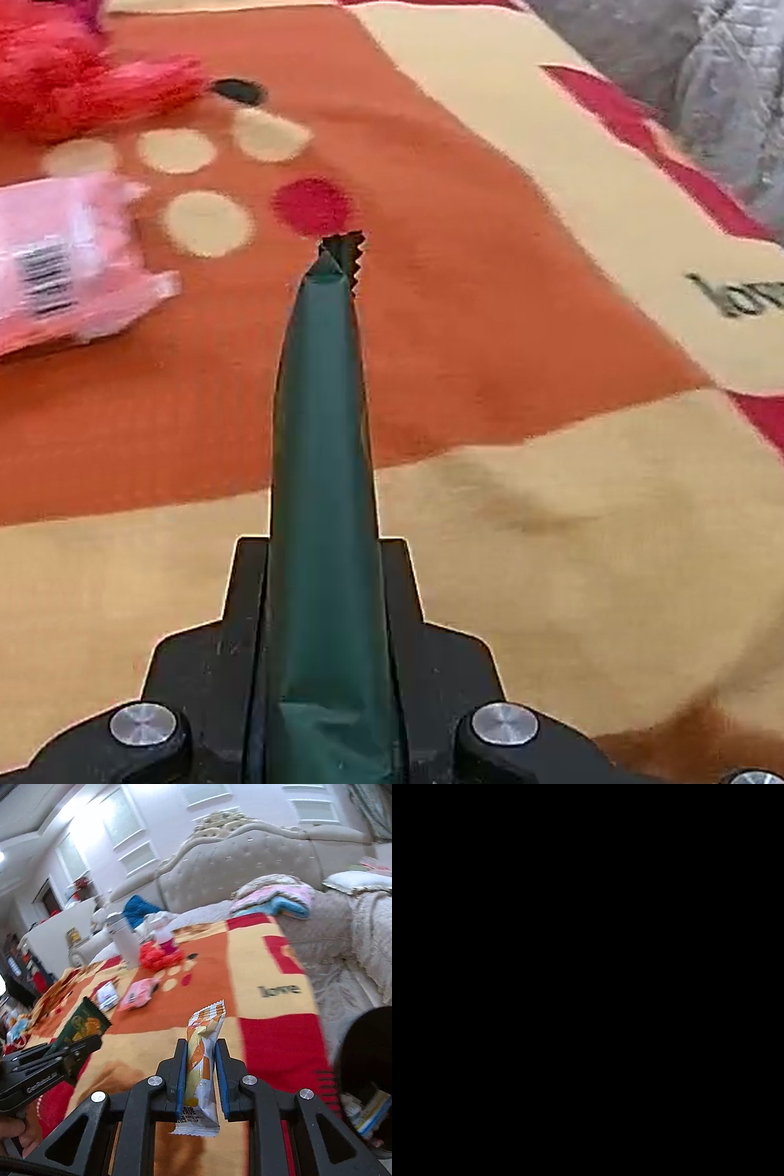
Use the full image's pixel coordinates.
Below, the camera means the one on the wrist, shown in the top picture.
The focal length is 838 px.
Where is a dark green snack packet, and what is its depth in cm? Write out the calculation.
Location: (320, 511)
Edge pixels: (261, 647), (388, 636)
Size in the image = √((388 - 261)² + (647 - 636)²) = 127 px
Real size ≈ 1.4 cm
Depth = focal length × real size / size in the image = 838 × 1.4 / 127 = 9.2 cm
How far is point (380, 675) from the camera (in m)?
0.084
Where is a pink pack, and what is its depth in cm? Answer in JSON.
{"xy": [45, 267], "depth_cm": 23.7}
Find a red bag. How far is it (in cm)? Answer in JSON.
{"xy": [45, 72], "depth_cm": 31.4}
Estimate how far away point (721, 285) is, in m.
0.293
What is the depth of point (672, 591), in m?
0.193
